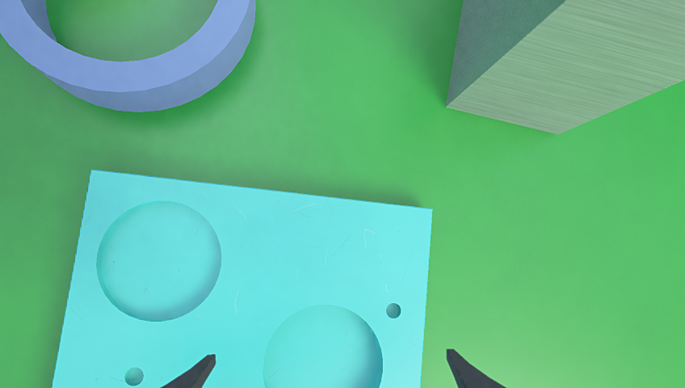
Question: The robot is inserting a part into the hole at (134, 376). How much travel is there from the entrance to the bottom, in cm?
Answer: 0.3 cm.

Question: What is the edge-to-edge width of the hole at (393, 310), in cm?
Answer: 0.6 cm.

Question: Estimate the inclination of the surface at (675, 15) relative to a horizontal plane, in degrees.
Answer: 90°.

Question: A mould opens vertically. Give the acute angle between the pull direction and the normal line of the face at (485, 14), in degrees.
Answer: 90°.

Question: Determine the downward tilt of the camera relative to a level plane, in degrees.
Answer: 79°.

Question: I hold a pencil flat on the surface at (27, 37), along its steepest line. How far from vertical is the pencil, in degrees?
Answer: 90°.

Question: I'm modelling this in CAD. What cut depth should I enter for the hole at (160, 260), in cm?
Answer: 0.5 cm.

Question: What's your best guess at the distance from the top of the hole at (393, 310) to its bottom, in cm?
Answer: 0.4 cm.

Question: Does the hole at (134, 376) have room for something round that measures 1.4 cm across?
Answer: No.

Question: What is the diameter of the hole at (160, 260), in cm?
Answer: 4.6 cm.

